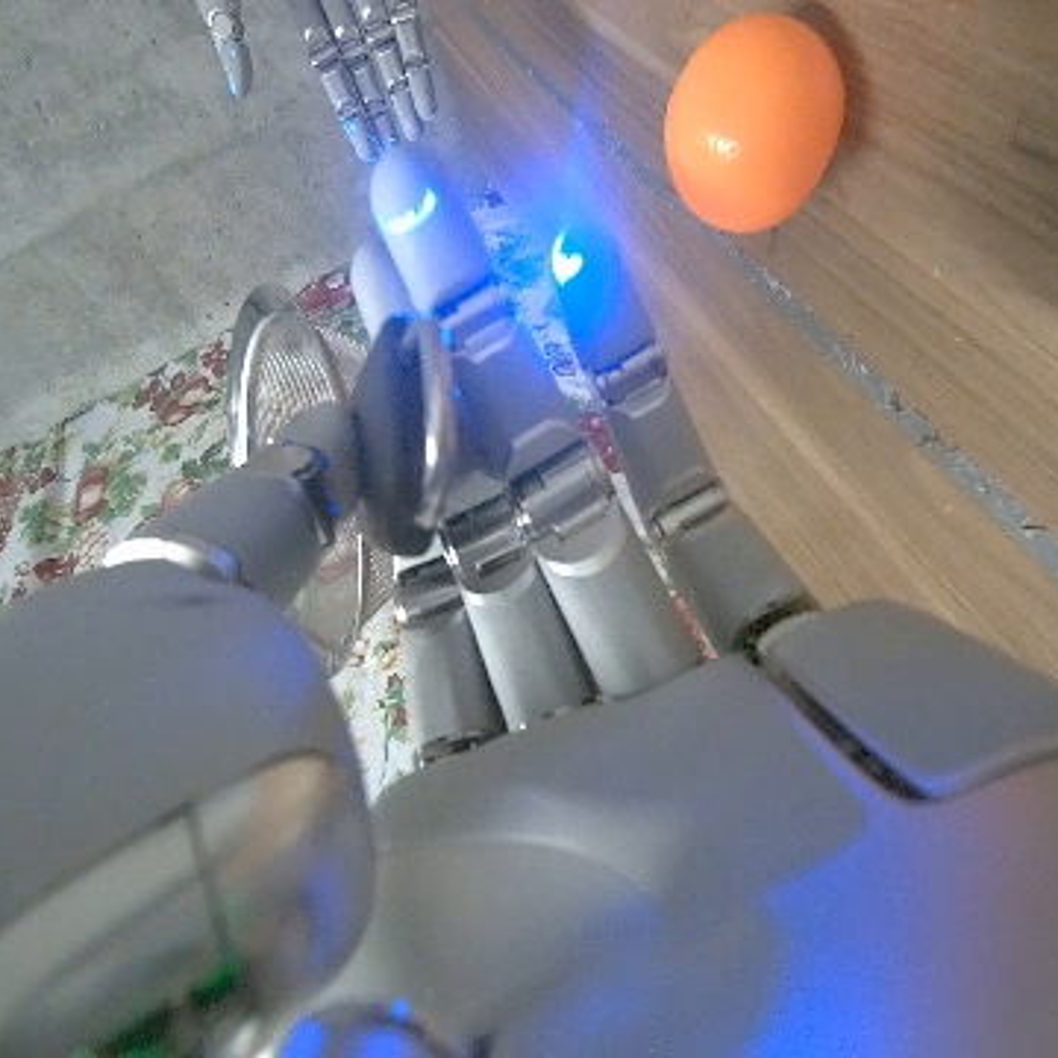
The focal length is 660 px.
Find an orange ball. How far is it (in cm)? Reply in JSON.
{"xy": [756, 119], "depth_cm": 25.8}
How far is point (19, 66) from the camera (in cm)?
75.8
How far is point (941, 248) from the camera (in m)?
0.27
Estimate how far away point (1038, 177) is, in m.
0.22
